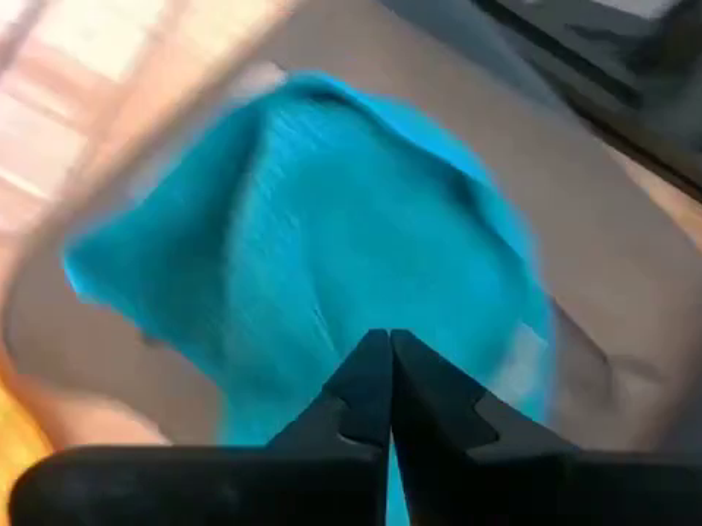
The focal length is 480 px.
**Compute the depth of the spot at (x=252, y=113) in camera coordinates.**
Maybe 16.9 cm.

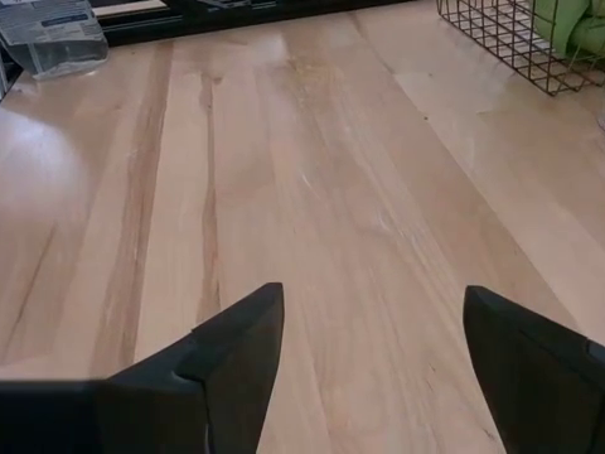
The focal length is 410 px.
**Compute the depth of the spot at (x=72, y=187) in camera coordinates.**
Maybe 34.8 cm.

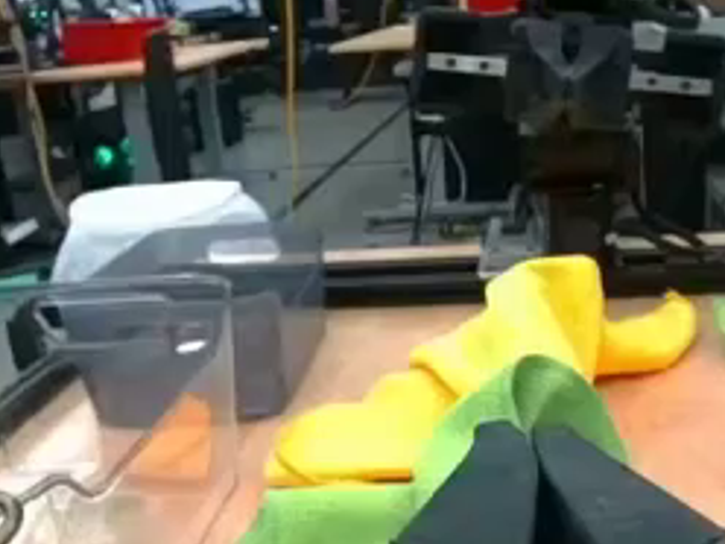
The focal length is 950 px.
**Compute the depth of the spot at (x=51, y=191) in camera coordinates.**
Maybe 487.1 cm.

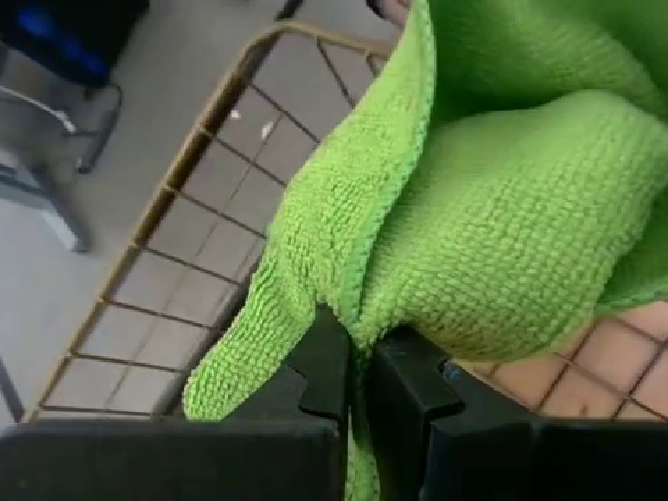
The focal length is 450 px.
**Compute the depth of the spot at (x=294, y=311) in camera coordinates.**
Maybe 10.6 cm.

